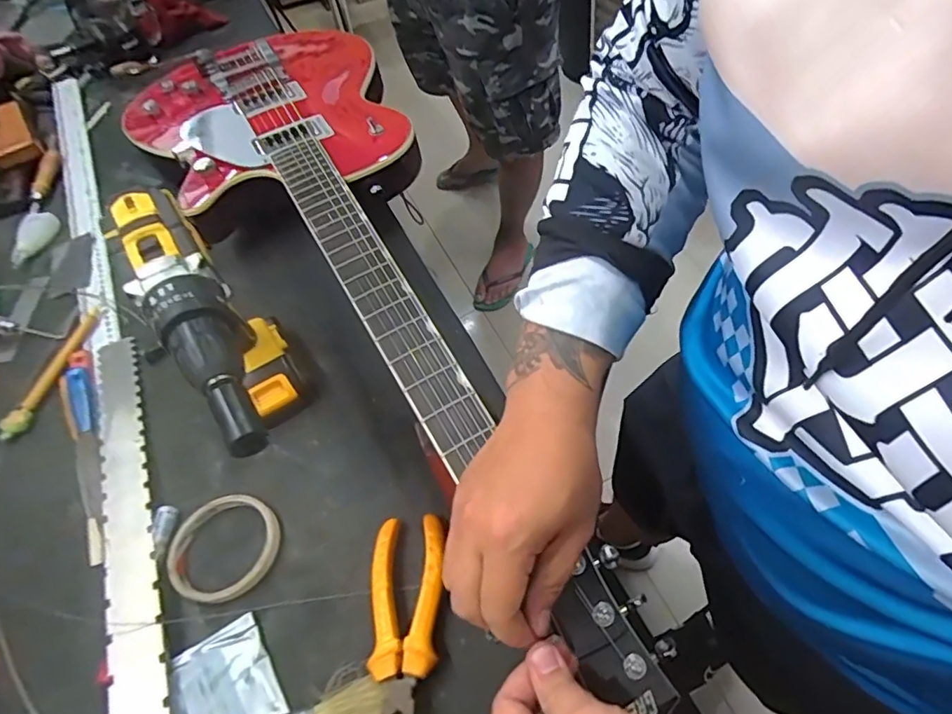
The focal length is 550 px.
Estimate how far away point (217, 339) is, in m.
0.407
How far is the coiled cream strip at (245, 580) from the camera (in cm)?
46.3
